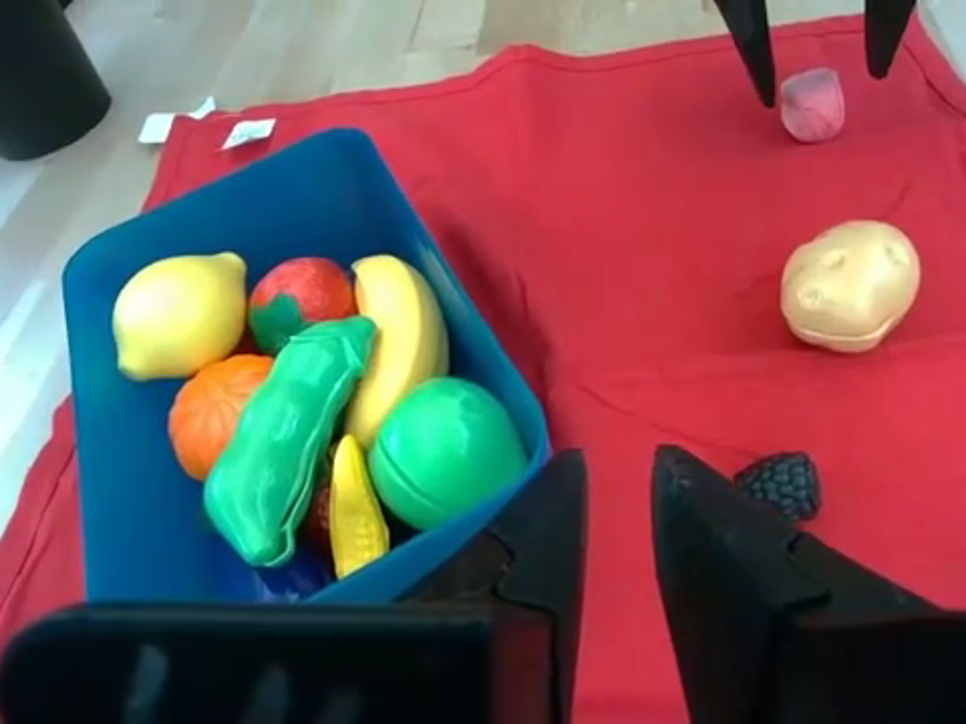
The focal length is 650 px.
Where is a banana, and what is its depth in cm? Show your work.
Pixel: (359, 525)
Edge pixels: (330, 509), (378, 501)
Apparent size = √((378 - 330)² + (509 - 501)²) = 49 px
Physical size ≈ 1.5 cm
Depth = focal length × physical size / apparent size = 650 × 1.5 / 49 = 19.9 cm
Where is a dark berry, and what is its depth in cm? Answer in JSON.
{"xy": [777, 481], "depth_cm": 20.7}
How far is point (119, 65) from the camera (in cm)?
48.2
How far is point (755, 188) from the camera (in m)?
0.30
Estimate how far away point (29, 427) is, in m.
0.29
